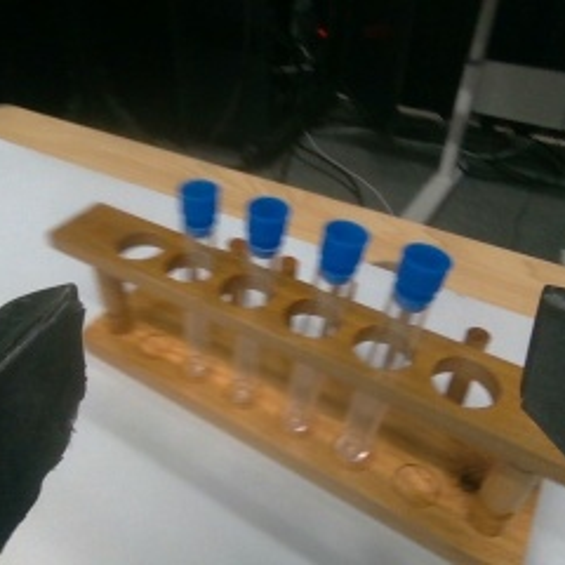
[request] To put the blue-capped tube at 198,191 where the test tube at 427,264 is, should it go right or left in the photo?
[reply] right
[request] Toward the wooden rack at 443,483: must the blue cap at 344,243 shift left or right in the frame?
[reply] right
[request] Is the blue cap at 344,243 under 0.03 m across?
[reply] yes
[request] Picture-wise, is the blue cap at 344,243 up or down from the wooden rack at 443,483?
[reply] up
